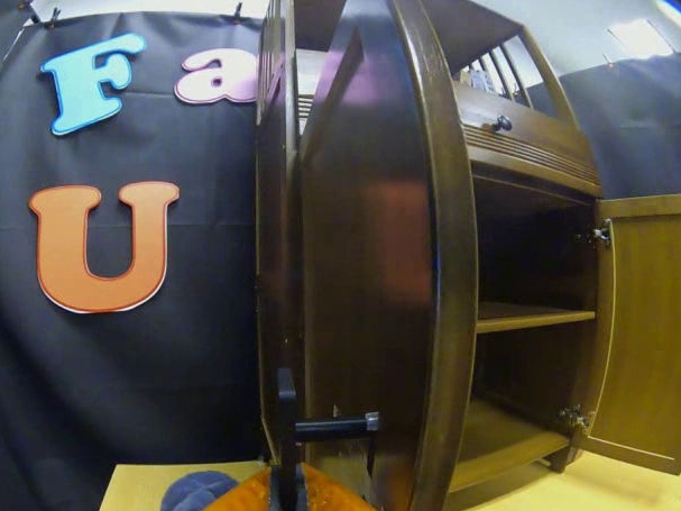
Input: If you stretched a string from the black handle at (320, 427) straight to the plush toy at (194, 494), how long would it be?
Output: Around 21.5 cm.
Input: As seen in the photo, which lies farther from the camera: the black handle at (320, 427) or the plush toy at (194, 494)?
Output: The plush toy.
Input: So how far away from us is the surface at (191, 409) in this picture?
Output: Around 61.3 cm.
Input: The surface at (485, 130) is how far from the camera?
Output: Around 41.3 cm.
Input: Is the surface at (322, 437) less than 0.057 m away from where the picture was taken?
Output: No.
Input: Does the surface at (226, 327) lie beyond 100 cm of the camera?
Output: No.
